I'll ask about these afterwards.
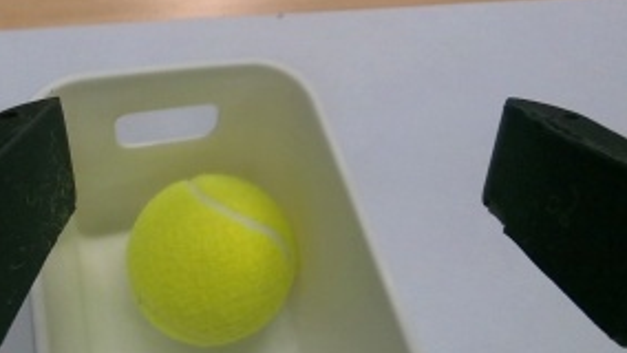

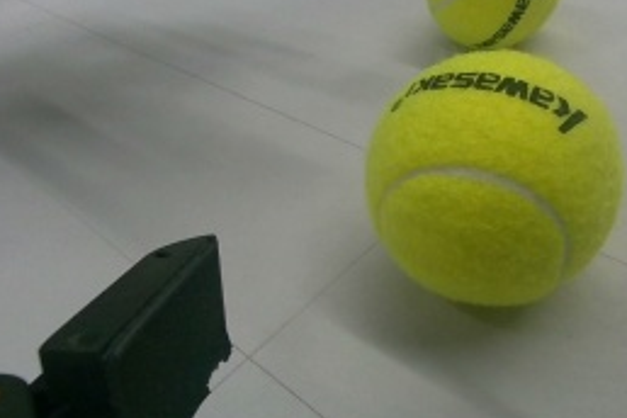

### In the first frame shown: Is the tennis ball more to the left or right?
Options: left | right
left

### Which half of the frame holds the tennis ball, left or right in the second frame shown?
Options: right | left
right

